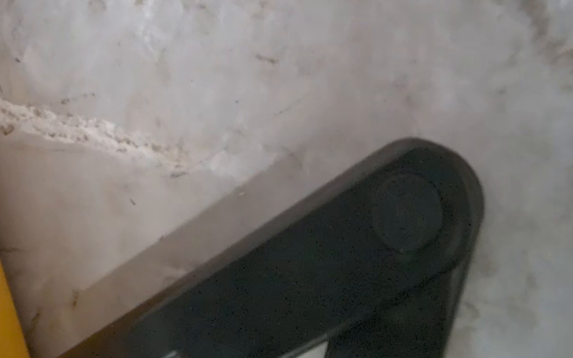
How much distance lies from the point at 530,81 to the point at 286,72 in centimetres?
7.0

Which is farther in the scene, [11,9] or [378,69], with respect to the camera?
[11,9]

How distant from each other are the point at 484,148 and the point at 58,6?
0.533 ft

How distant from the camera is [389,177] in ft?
0.338

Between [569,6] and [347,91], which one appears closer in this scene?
[569,6]

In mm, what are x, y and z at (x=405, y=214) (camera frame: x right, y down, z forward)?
(26, 7, 101)

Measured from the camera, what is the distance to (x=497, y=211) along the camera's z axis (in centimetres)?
11.8

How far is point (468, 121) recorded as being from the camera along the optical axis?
0.123m

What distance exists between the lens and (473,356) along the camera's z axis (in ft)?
0.387

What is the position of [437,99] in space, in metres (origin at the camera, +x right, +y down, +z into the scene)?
(0.042, -0.020, 0.127)

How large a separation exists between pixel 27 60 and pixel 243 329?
5.55 inches

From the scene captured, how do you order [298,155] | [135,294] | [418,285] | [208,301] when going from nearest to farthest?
[418,285] → [208,301] → [298,155] → [135,294]

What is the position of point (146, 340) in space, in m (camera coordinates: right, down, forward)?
(-0.036, 0.040, 0.129)

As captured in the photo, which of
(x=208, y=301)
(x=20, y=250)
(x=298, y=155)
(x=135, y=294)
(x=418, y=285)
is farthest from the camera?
(x=20, y=250)

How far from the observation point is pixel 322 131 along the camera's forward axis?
142 millimetres

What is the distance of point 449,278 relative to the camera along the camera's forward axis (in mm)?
101

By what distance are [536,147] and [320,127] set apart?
60mm

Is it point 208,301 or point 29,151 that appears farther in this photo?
point 29,151

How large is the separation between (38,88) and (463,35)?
15.6 cm

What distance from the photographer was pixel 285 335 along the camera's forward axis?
11.2 centimetres

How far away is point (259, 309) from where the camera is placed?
11.5cm

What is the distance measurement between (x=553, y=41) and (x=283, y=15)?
0.078 m

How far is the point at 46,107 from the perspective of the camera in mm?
191
